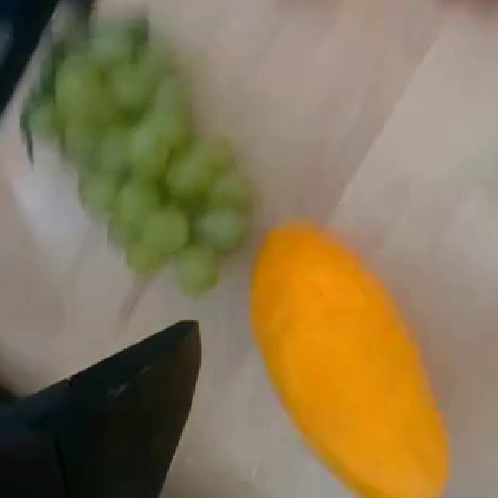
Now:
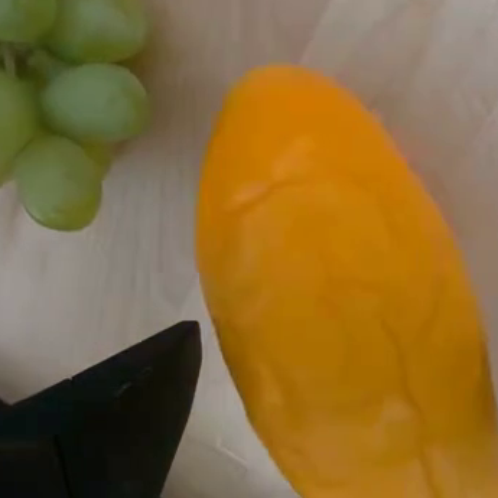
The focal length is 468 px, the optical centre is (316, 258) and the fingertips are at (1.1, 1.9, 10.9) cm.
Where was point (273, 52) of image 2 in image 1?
[311, 210]
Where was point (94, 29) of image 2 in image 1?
[225, 192]
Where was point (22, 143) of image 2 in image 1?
[180, 246]
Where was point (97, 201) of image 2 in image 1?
[212, 281]
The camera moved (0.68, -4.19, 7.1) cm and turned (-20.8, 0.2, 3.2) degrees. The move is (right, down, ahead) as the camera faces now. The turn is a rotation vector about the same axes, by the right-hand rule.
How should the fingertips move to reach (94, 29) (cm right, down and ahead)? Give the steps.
In image 1: (225, 192)
Lens distortion: small
With the camera's turn undone = (225, 192) rotated by (20.8, -0.2, -3.2) degrees = (202, 7)
Disparity in x = 202 - 94 = 108 px
Pixels from centre = 202 - 316 = -114 px
Depth = (focal length * move right - pixels from centre * move ahead) / disparity = (468 * 0.68 - (-114) * 7.1) / 108 = (318.24 - (-809.4)) / 108 = 1127.64 / 108 = 10.4 cm
Right of the camera = (x - centre x) * depth / focal length = (94 - 316) * 10.4 / 468 = -4.9 cm
Down from the camera = (y - centre y) * depth / focal length = (29 - 258) * 10.4 / 468 = -5.1 cm
Offset = (right, down, depth) - fingertips = (-4.9, -5.1, 10.4) - (1.1, 1.9, 10.9) = (-6.0, -7.0, -0.5) cm
Would closing now pinch that exact spot? no
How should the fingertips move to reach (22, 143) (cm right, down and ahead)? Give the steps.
In image 1: (180, 246)
Lens distortion: small
With the camera's turn undone = (180, 246) rotated by (20.8, -0.2, -3.2) degrees = (162, 75)
Disparity in x = 162 - 22 = 140 px
Pixels from centre = 162 - 316 = -154 px
Depth = (focal length * move right - pixels from centre * move ahead) / disparity = (468 * 0.68 - (-154) * 7.1) / 140 = (318.24 - (-1093.4)) / 140 = 1411.64 / 140 = 10.1 cm
Right of the camera = (x - centre x) * depth / focal length = (22 - 316) * 10.1 / 468 = -6.3 cm
Down from the camera = (y - centre y) * depth / focal length = (143 - 258) * 10.1 / 468 = -2.5 cm
Offset = (right, down, depth) - fingertips = (-6.3, -2.5, 10.1) - (1.1, 1.9, 10.9) = (-7.4, -4.4, -0.8) cm
Would closing now pinch that exact spot? no
